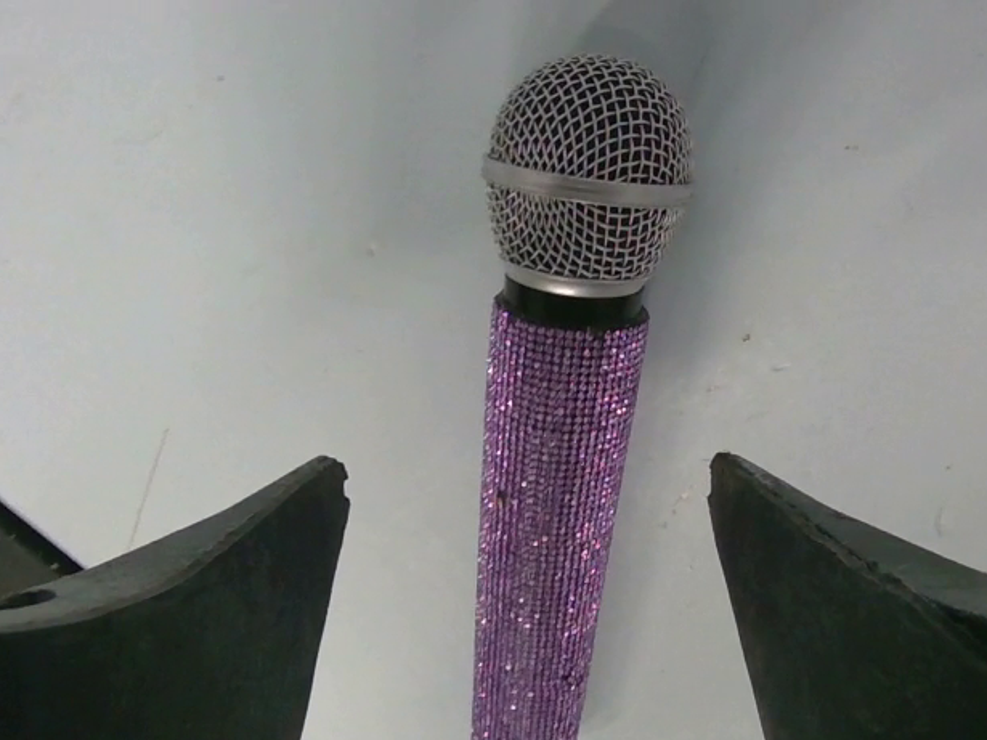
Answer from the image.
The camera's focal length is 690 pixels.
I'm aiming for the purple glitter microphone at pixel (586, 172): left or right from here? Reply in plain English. Horizontally, the purple glitter microphone at pixel (586, 172) is offset from the gripper to the right.
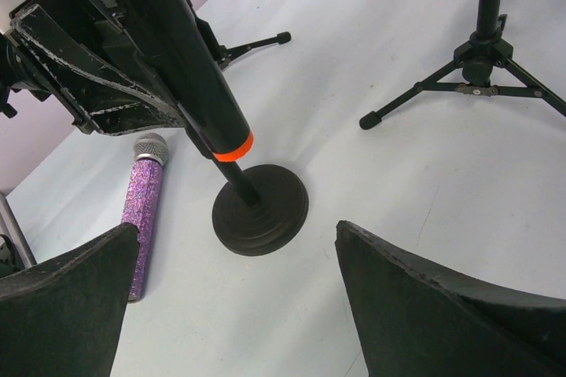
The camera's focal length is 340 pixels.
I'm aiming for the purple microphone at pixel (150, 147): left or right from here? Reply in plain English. Horizontally, the purple microphone at pixel (150, 147) is offset from the gripper to the left.
